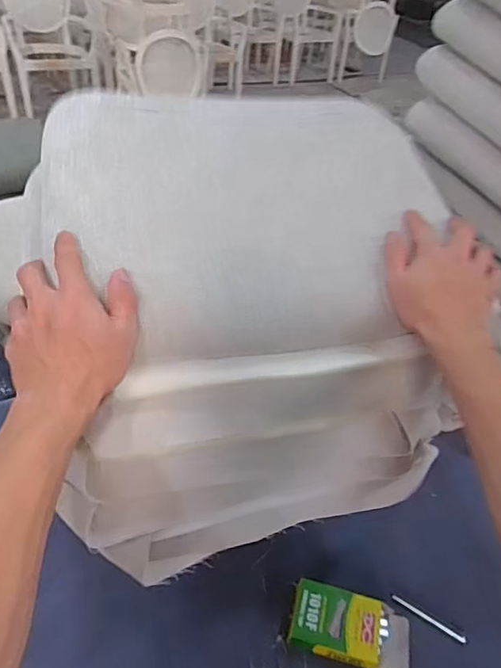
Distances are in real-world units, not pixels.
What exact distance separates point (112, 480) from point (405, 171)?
18.75 inches

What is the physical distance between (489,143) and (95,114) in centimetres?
54.4

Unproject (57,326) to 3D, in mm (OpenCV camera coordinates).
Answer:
(-148, -6, 399)

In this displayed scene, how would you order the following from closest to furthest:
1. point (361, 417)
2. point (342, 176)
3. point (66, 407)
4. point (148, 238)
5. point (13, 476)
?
point (13, 476), point (66, 407), point (148, 238), point (361, 417), point (342, 176)

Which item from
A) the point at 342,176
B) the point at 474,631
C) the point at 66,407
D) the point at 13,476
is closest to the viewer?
the point at 13,476

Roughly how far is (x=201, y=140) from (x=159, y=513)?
1.370ft

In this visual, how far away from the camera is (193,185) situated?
1.828ft

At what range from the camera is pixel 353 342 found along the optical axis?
0.494 metres

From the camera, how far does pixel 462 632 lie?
67.9 centimetres

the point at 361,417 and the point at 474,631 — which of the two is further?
the point at 474,631

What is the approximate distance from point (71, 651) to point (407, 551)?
1.519ft

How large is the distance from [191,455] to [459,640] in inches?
18.47

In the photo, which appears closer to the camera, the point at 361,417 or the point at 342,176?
the point at 361,417

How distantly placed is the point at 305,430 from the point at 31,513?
29.7 cm

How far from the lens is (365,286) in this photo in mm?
506

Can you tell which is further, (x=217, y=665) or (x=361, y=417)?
(x=217, y=665)

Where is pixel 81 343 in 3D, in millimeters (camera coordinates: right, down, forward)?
(-128, 7, 393)

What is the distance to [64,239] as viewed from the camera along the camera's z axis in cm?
45.8

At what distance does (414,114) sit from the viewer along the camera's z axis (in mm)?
822

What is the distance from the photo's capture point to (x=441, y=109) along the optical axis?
0.790 m

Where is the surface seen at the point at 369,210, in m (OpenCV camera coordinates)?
(0.132, -0.137, 0.570)

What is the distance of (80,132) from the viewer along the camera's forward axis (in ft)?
1.825

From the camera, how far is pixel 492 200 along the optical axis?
29.52 inches
